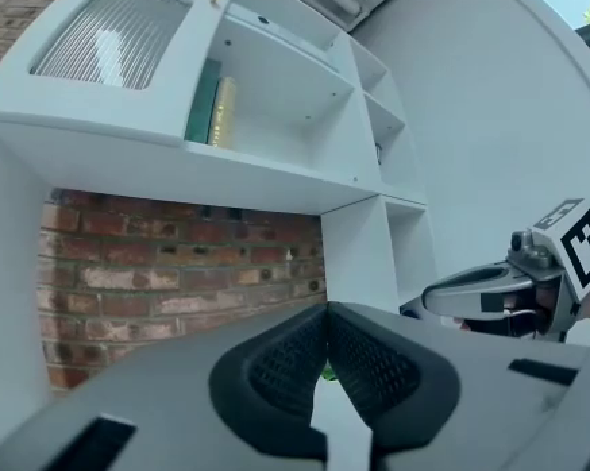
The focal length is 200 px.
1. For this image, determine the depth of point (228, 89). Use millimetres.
368 mm.
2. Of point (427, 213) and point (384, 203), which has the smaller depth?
Point (384, 203).
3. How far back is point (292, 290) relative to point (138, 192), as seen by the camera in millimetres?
290 mm.
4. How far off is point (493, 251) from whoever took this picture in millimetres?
538 mm.
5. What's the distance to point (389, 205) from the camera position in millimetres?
505 mm.
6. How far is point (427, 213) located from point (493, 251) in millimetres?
301 mm.
